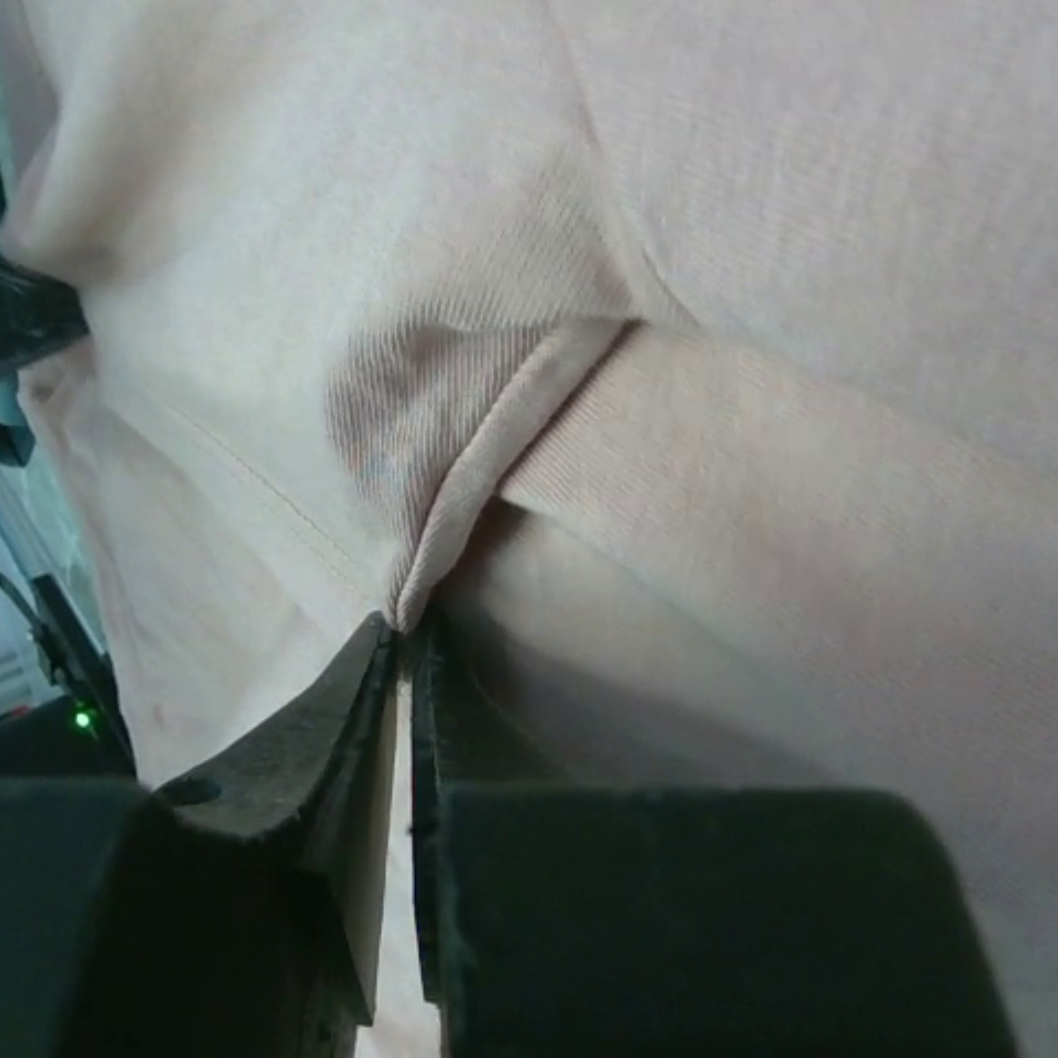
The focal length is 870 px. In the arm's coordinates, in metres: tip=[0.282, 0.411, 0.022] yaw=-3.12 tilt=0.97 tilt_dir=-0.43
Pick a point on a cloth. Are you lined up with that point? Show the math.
Cloth: at (677, 336)
Going straight down, the gripper lands at: (426, 624)
Error right in the image ≈ 0.041 m
Error up in the image ≈ 0.060 m
Image right, in the arm's axes = (cos(yaw), sin(yaw)) = (cos(-3.12), sin(-3.12)) = (-1.000, -0.022)
Image up, in the arm's axes = (-sin(yaw), cos(yaw)) = (0.022, -1.000)
Move = error right × image right + error up × image up = 0.041 × (-1.000, -0.022) + 0.060 × (0.022, -1.000) = (-0.040, -0.061) m
Target = tip + move = (0.282, 0.411) + (-0.040, -0.061) = (0.242, 0.350) m
Length of the move = √((-0.040)² + (-0.061)²) = 0.073 m
Lined up (within 0.02 m)? 0.073 ≥ 0.02, so no
